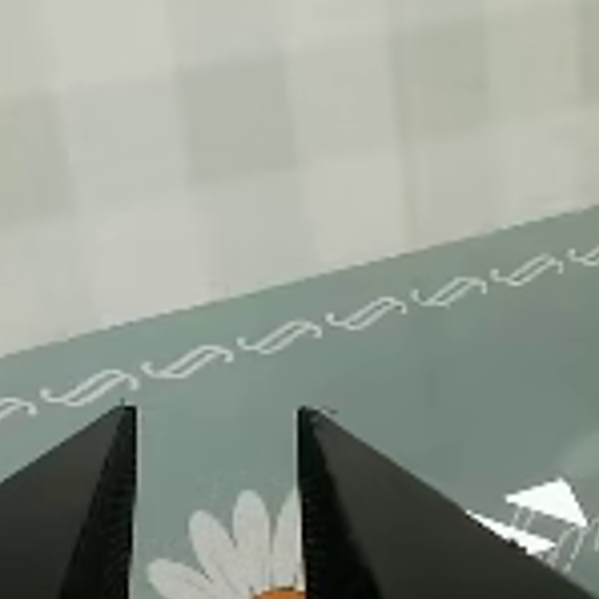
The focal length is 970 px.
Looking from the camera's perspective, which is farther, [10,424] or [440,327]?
[440,327]

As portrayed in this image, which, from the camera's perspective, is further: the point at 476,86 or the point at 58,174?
the point at 476,86

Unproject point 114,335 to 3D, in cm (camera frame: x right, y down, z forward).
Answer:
(-6.1, 1.2, 31.4)

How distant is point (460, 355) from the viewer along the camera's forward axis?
0.371 metres

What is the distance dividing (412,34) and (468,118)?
3.8 centimetres

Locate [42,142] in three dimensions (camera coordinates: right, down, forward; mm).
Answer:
(-79, -48, 293)

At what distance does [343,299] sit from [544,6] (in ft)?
0.424

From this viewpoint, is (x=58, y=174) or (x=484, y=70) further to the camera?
(x=484, y=70)

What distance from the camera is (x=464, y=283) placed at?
0.365 meters

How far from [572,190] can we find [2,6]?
220mm

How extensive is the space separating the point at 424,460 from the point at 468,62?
0.488 ft

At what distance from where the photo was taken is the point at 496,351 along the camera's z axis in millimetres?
377

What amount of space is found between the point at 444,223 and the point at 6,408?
168 mm

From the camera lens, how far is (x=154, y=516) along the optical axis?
0.332 m

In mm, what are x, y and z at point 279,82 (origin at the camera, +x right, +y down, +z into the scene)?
(-7, -72, 320)

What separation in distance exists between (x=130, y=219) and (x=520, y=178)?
0.149 metres

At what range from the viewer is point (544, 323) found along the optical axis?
384 mm

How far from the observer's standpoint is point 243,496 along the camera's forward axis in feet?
1.131

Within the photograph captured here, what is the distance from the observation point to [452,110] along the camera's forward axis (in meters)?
0.349

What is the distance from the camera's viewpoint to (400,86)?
33.9 cm

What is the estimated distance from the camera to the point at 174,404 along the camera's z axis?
12.88 inches
